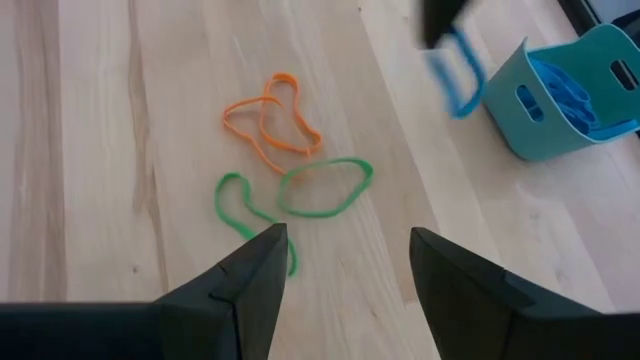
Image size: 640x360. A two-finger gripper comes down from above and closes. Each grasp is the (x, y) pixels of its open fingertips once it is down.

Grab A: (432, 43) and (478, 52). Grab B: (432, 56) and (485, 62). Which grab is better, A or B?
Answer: A

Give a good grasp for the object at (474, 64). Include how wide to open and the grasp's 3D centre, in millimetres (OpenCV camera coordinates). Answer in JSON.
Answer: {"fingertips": [[434, 54], [479, 55]], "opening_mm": 56, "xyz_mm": [132, -123, 314]}

